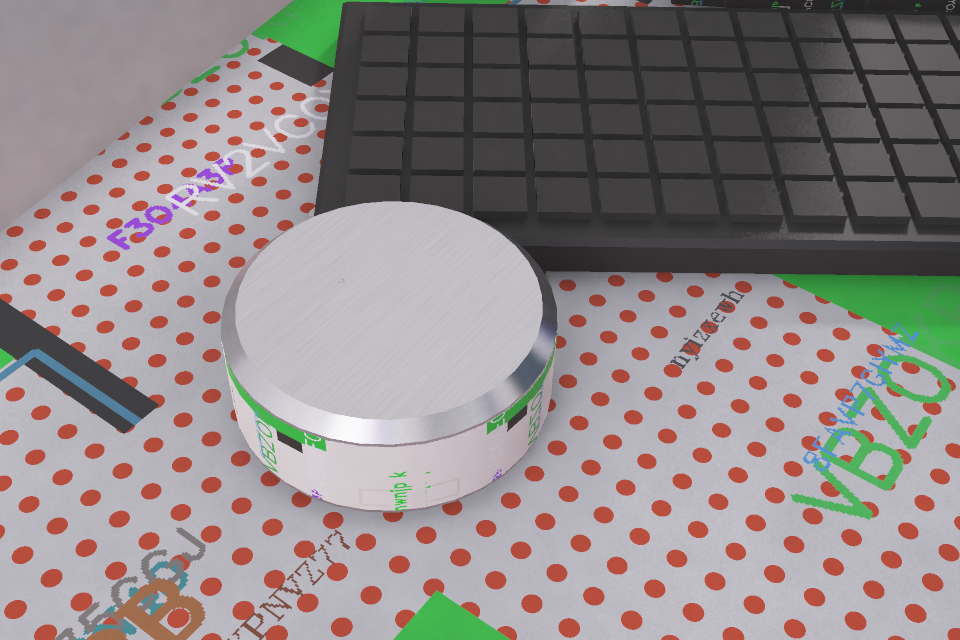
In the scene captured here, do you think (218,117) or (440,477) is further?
(218,117)

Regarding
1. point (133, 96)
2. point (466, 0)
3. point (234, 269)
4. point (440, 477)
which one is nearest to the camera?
point (440, 477)

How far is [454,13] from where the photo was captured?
1.409 ft

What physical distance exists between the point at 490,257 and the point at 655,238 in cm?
6.2

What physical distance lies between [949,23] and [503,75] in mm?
165

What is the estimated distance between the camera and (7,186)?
36.5 cm

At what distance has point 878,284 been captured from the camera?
1.188 feet

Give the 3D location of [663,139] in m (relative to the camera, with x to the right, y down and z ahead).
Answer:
(0.058, -0.058, 0.384)

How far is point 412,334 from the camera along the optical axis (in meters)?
0.295

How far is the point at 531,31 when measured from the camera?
1.386 ft

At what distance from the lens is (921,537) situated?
11.79 inches

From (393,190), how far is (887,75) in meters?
0.176

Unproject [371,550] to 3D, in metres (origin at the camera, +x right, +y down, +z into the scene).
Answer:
(-0.026, 0.056, 0.293)

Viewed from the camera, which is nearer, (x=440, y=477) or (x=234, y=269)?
(x=440, y=477)

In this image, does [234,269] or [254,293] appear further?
[234,269]

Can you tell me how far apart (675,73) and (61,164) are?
0.203m

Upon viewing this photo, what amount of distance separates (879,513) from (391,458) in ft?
0.409

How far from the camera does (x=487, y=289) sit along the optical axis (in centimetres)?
30.7

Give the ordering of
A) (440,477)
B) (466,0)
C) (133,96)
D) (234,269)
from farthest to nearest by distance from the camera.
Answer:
(466,0), (133,96), (234,269), (440,477)

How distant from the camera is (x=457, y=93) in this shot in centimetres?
39.6

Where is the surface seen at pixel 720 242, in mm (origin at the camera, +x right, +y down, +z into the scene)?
(71, -23, 354)

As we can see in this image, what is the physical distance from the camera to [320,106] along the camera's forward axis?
1.370 ft

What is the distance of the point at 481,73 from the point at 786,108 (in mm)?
101
